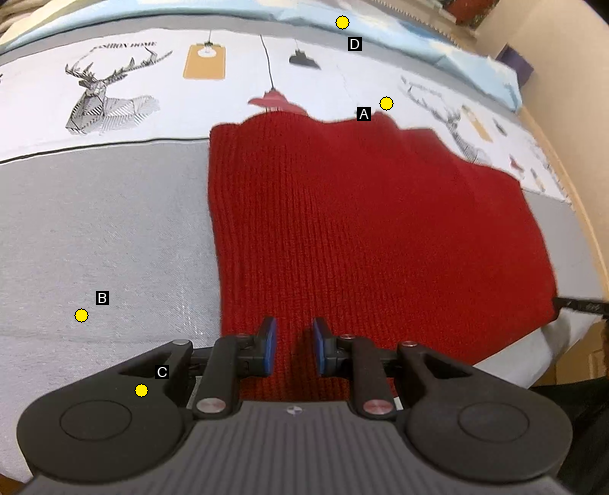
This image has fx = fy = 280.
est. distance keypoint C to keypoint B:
172 mm
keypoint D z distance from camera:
530 mm
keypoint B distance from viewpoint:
172 mm
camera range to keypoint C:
60 mm
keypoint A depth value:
423 mm
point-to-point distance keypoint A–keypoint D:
346 mm
